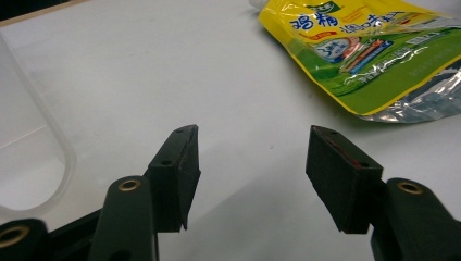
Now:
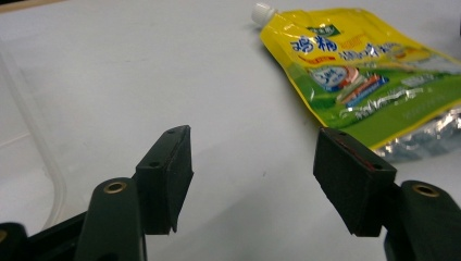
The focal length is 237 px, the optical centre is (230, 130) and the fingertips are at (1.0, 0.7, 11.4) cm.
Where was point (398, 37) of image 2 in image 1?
[402, 5]
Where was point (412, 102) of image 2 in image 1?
[419, 59]
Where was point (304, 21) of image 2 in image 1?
[303, 0]
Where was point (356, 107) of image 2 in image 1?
[360, 72]
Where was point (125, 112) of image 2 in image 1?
[132, 102]
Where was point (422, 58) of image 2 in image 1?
[427, 20]
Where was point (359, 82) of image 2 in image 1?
[362, 49]
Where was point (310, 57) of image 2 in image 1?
[311, 34]
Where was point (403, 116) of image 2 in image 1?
[410, 74]
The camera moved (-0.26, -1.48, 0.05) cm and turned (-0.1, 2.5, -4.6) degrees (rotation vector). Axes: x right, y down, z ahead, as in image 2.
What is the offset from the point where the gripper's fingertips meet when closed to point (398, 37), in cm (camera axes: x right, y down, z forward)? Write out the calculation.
In image 1: (402, 5)
Lens distortion: small
With the camera's turn undone = (402, 5) rotated by (0.1, -2.5, 4.6) degrees = (396, 22)
Parallax in y = 22 - 37 = -15 px
Pixels from centre = 22 - 130 = -108 px
Depth = (focal length * move down - pixels from centre * move ahead) / parallax = (237 * (-1.48) - (-108) * 0.05) / (-15) = (-350.76 - (-5.4)) / (-15) = -345.36 / (-15) = 23.0 cm
Right of the camera: about 16.5 cm
Down from the camera: about -9.2 cm
Offset = (right, down, depth) - fingertips = (16.5, -9.2, 23.0) - (1.0, 0.7, 11.4) = (15.5, -9.9, 11.6) cm
Between the fingers? no
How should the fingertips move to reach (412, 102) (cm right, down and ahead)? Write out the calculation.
In image 1: (419, 59)
Lens distortion: small
With the camera's turn undone = (419, 59) rotated by (0.1, -2.5, 4.6) degrees = (408, 75)
Parallax in y = 75 - 102 = -27 px
Pixels from centre = 75 - 130 = -55 px
Depth = (focal length * move down - pixels from centre * move ahead) / parallax = (237 * (-1.48) - (-55) * 0.05) / (-27) = (-350.76 - (-2.75)) / (-27) = -348.01 / (-27) = 12.9 cm
Right of the camera = (x - centre x) * depth / focal length = (412 - 230) * 12.9 / 237 = 9.9 cm
Down from the camera = (y - centre y) * depth / focal length = (102 - 130) * 12.9 / 237 = -1.5 cm
Offset = (right, down, depth) - fingertips = (9.9, -1.5, 12.9) - (1.0, 0.7, 11.4) = (8.9, -2.2, 1.5) cm
Between the fingers? no
